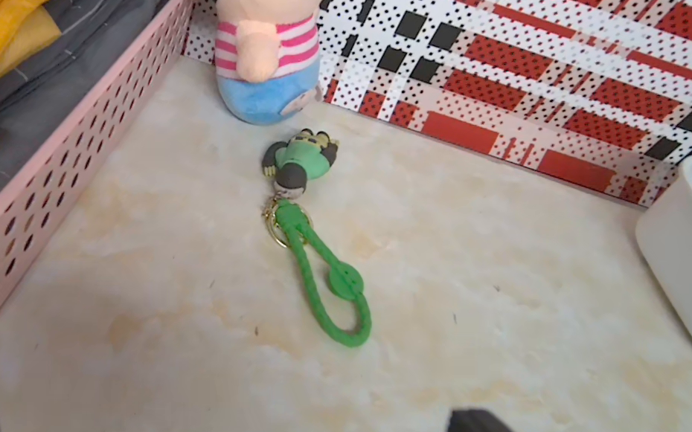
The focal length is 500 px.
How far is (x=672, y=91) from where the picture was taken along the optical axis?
496 mm

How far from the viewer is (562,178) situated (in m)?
0.56

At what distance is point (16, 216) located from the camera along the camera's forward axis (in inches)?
7.55

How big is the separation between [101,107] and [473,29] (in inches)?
12.60

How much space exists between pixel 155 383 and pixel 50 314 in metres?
0.06

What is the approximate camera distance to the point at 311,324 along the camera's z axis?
29.6 cm

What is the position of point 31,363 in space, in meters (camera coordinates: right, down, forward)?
(-0.145, 0.065, 0.214)

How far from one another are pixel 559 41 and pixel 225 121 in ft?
0.93

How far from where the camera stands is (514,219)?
438 mm

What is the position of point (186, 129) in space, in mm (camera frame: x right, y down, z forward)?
(-115, -58, 345)

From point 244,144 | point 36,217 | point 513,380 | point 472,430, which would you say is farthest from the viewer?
point 244,144

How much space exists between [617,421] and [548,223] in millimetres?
145

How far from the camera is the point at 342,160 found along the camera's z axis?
1.303ft

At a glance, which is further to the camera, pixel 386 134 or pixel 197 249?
pixel 386 134

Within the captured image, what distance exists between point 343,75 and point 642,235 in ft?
0.88

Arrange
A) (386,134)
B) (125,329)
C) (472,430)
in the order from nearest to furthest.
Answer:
(472,430) → (125,329) → (386,134)

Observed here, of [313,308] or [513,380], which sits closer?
[313,308]

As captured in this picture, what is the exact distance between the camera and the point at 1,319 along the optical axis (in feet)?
0.71

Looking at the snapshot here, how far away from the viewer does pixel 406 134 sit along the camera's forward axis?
453 mm

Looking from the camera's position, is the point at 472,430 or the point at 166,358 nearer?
the point at 472,430

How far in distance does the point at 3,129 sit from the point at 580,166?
509mm

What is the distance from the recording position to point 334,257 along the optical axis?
0.32m

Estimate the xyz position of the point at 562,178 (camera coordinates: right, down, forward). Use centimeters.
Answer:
(20.1, -3.8, 55.6)
